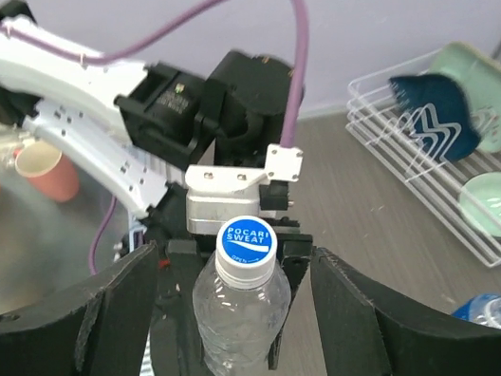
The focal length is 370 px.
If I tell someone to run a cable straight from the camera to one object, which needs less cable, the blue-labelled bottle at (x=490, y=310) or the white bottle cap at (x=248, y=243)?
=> the white bottle cap
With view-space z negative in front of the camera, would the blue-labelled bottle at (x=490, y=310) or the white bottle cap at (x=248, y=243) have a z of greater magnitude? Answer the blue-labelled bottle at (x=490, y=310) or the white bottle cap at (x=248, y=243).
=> the blue-labelled bottle
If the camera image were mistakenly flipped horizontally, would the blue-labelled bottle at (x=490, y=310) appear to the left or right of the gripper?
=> left
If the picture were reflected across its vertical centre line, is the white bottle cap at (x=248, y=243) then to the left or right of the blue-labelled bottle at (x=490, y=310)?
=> right
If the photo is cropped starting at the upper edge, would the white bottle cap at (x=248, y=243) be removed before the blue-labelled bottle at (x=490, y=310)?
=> yes
